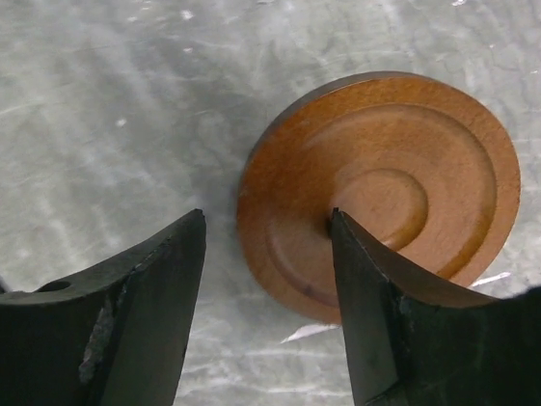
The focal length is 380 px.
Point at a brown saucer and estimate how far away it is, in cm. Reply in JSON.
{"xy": [392, 148], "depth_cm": 13.6}
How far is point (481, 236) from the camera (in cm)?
15.2
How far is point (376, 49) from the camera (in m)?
0.129
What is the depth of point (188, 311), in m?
0.120
